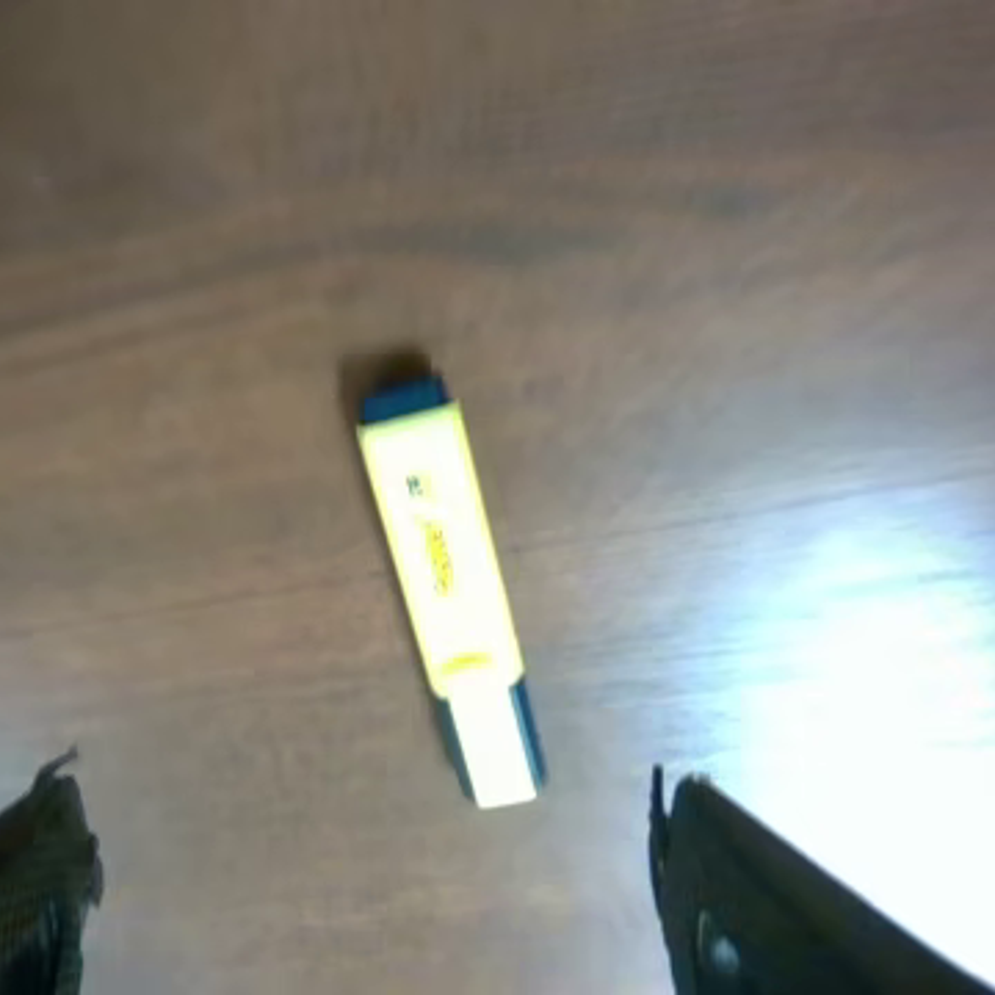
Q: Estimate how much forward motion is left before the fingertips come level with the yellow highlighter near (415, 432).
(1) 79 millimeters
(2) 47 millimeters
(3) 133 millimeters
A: 3
